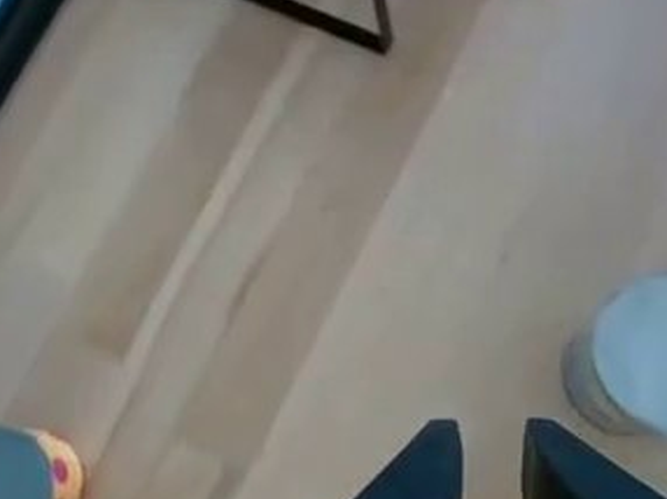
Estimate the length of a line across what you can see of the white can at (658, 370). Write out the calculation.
Real span ≈ 6.6 cm
Edge pixels: (658, 273), (658, 432)
Span in the image = 432 - 273 = 159 px
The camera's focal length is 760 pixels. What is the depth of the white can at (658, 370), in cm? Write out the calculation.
Distance = focal length × real span / span in the image = 760 × 6.6 / 159 = 31.5 cm
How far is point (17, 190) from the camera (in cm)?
44.9
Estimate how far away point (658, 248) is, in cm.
41.9
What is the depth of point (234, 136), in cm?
44.6
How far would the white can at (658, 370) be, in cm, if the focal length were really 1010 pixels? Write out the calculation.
Distance = focal length × real span / span in the image = 1010 × 6.6 / 159 = 41.9 cm
